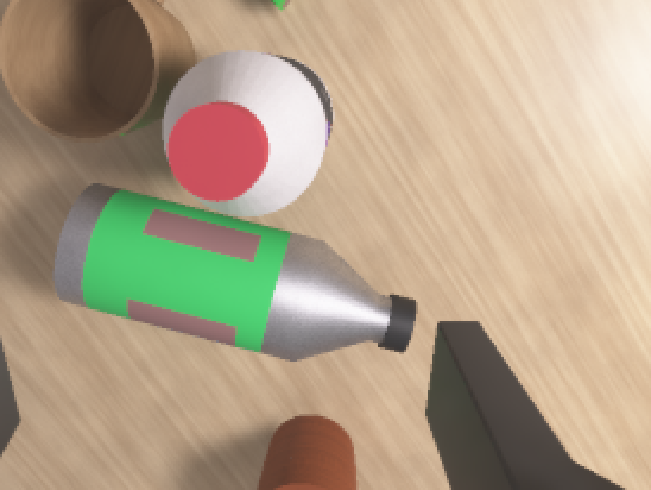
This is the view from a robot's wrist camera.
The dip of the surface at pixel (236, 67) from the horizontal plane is 59 degrees.
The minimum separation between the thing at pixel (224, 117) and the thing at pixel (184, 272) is 2.4cm.
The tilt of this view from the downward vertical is 17 degrees.
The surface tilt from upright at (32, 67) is 2 degrees.
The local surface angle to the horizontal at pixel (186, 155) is 0 degrees.
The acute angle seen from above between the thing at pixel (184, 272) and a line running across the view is 14 degrees.
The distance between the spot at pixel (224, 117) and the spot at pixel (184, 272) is 12.9cm.
